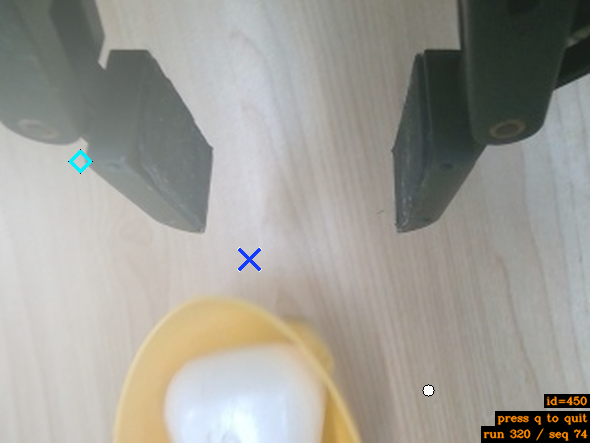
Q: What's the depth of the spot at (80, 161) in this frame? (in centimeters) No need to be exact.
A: 19 centimetres
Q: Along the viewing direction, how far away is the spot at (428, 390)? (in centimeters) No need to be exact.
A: 16 centimetres
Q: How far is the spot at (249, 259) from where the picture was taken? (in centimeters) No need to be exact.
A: 18 centimetres
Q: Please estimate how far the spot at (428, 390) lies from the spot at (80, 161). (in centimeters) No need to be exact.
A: 18 centimetres
